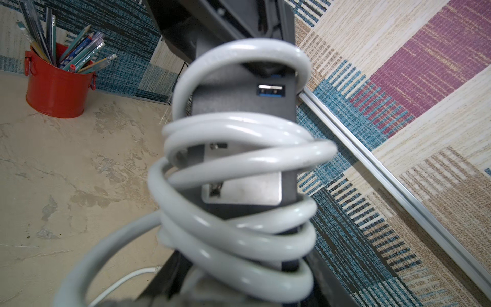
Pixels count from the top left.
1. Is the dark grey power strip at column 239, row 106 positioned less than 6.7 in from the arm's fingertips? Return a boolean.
True
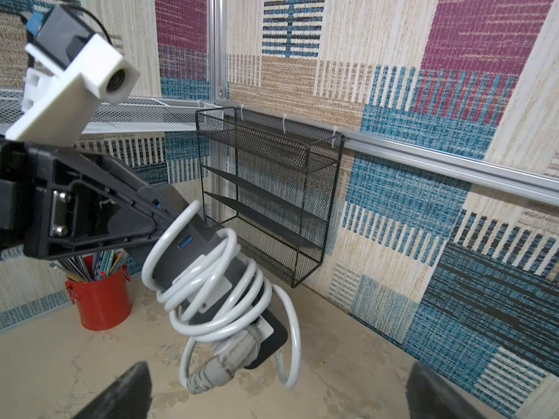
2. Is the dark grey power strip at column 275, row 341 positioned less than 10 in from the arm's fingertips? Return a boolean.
True
